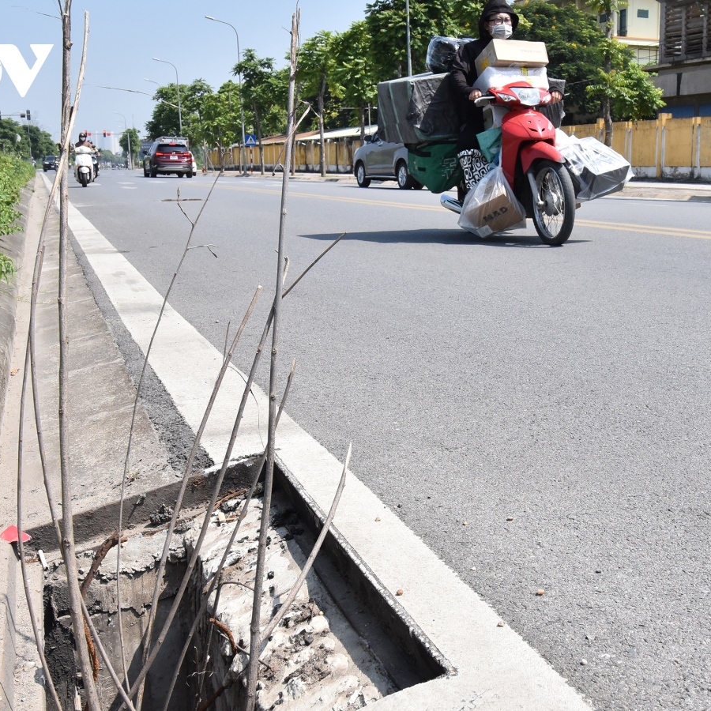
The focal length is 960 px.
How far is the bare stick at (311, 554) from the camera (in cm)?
171.5
